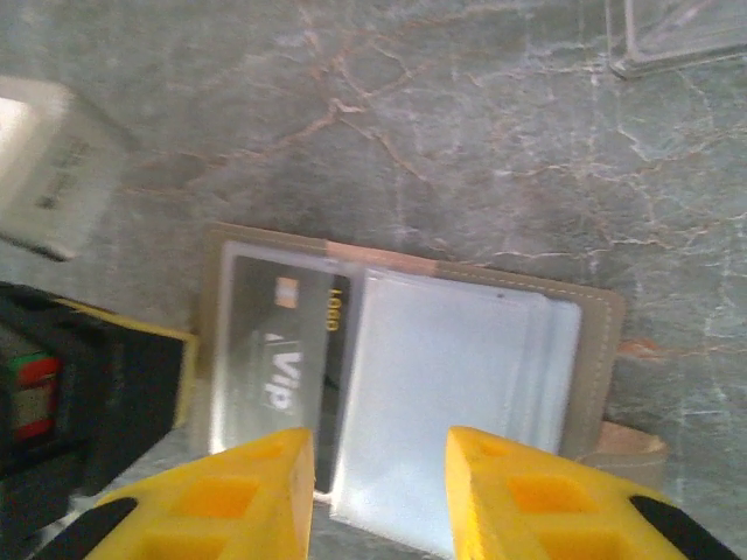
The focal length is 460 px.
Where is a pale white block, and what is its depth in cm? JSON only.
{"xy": [47, 163], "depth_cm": 11.0}
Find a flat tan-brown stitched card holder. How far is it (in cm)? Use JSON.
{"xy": [601, 341], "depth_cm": 13.9}
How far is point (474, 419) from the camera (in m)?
0.15
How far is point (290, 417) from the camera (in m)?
0.19
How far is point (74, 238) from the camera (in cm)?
12.0
